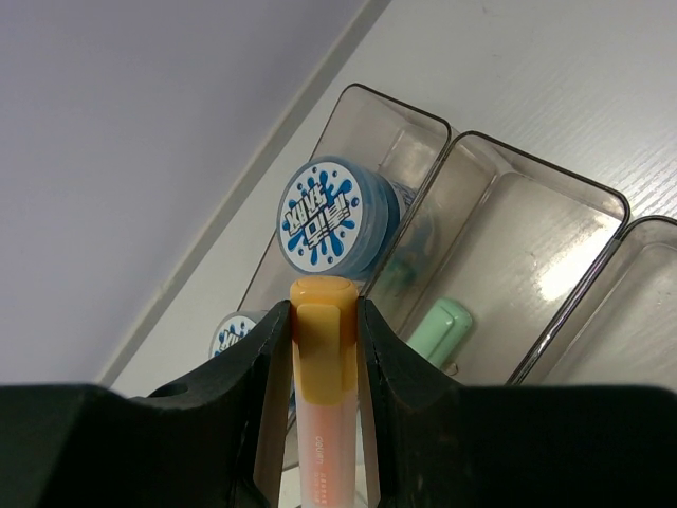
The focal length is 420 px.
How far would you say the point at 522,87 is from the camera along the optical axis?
0.772 ft

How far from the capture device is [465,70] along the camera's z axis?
0.853 ft

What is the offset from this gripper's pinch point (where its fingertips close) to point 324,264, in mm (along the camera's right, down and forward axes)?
(-3, -16, 67)

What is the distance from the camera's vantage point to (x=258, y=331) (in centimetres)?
11.3

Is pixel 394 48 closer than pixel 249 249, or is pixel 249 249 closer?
pixel 394 48

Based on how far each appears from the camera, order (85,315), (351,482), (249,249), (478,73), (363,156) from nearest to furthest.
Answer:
1. (351,482)
2. (478,73)
3. (363,156)
4. (249,249)
5. (85,315)

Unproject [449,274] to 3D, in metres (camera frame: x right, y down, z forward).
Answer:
(0.063, 0.010, 0.244)

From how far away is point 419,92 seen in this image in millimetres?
280

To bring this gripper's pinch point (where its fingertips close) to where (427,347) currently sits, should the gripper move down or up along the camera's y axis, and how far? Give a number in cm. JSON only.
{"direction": "down", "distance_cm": 3.2}

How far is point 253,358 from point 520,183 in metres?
0.188

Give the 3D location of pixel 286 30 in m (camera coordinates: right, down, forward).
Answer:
(-0.042, -0.175, 0.320)

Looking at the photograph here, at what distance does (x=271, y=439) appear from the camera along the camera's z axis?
0.095m

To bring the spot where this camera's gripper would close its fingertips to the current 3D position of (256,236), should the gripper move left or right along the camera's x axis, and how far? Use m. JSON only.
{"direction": "left", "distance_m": 0.070}

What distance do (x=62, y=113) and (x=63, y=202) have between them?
0.082 m

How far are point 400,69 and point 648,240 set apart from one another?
192 millimetres

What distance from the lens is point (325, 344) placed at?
13.7cm

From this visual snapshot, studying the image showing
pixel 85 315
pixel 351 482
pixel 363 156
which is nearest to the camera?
pixel 351 482

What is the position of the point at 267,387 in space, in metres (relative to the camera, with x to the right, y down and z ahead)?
(-0.016, 0.028, 0.089)

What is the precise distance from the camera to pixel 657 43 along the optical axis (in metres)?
0.196

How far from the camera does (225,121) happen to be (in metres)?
0.355

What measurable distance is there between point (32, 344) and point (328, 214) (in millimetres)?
412

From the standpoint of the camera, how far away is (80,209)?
35.1cm

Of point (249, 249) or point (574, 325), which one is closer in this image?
point (574, 325)

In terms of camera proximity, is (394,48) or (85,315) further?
(85,315)

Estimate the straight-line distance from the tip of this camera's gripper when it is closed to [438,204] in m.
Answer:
0.106

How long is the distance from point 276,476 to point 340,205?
0.138 meters

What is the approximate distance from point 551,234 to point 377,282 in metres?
0.093
